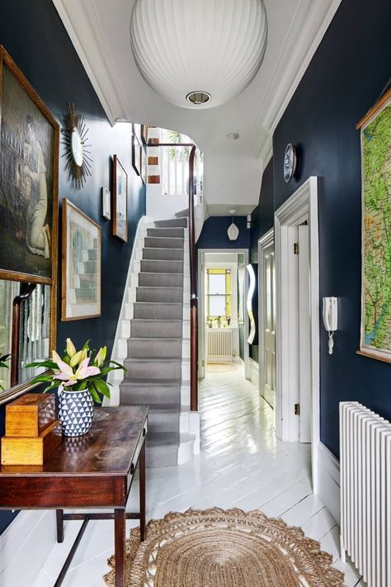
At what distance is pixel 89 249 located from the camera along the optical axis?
266 cm

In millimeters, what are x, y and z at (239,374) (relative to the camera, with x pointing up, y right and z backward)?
(-1463, 799, -6691)

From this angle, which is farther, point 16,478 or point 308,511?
point 308,511

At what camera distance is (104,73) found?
287 centimetres

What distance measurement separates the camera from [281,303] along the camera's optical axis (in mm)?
3434

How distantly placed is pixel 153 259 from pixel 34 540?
12.1 ft

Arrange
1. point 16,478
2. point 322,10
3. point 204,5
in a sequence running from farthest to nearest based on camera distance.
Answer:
point 322,10 > point 204,5 > point 16,478

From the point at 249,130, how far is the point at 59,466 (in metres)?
3.68

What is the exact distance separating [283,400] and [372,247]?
2123 mm

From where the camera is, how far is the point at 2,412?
147 centimetres

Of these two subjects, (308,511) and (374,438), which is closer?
(374,438)

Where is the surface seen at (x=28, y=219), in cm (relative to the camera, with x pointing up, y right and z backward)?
(33, -75, -166)

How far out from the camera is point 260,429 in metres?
3.73

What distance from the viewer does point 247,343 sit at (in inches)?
242

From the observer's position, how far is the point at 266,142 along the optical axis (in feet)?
13.9

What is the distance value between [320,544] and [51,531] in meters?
1.39

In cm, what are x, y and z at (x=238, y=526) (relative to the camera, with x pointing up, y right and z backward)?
(-131, 24, -208)

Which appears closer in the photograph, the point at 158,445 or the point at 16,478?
the point at 16,478

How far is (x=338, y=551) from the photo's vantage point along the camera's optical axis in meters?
1.88

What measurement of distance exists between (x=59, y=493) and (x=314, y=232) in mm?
2093

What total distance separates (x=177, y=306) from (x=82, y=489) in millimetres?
3091

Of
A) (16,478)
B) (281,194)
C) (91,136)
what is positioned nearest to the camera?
(16,478)

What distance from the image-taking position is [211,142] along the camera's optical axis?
4.20m
